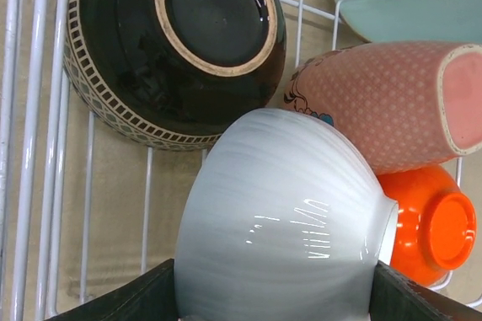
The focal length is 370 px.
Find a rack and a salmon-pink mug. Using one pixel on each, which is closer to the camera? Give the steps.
Rack: pixel (57, 120), depth ≈ 19.1 cm
Salmon-pink mug: pixel (407, 95), depth ≈ 15.6 cm
Comparison: 15.6 < 19.1
Answer: salmon-pink mug
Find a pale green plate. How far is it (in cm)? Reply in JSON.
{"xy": [481, 6], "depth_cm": 19.5}
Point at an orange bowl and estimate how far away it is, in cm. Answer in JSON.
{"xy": [434, 238], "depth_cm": 23.0}
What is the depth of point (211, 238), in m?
0.12
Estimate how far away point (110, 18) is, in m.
0.14
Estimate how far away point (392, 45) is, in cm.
17.0
